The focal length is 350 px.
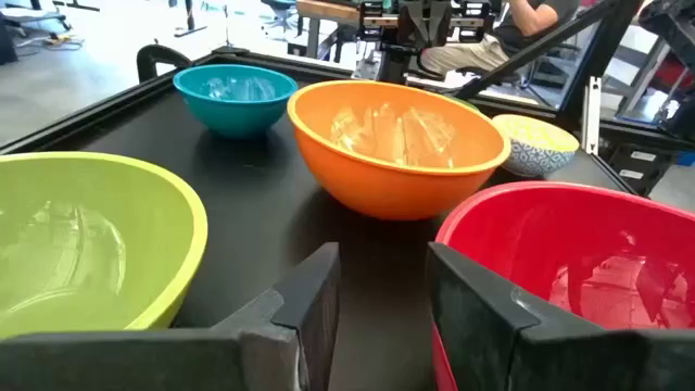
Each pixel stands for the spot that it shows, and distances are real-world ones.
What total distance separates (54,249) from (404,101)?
38.2 centimetres

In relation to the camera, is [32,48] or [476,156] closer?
[476,156]

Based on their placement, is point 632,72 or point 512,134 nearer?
point 512,134

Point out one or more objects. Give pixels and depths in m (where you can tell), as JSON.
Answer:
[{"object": "red bowl", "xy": [575, 261]}, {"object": "lime green bowl", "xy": [88, 239], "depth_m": 0.258}]

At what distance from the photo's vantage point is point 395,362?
0.824 ft

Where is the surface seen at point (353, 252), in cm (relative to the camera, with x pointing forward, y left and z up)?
(33.7, -0.2, -5.1)

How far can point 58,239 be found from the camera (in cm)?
25.3

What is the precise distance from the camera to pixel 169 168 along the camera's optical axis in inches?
15.50

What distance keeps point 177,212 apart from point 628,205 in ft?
1.04

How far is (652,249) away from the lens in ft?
0.81

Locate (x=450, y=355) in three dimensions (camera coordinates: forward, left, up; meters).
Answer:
(0.087, -0.025, -0.039)

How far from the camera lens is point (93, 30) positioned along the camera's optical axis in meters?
3.98

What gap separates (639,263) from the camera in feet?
0.83

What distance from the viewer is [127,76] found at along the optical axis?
3.11 metres

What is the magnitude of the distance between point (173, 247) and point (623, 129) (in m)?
0.81

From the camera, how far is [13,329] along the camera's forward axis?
0.722 ft

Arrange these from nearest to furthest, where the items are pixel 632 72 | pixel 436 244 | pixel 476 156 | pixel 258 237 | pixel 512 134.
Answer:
pixel 436 244
pixel 258 237
pixel 476 156
pixel 512 134
pixel 632 72

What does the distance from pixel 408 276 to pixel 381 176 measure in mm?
97
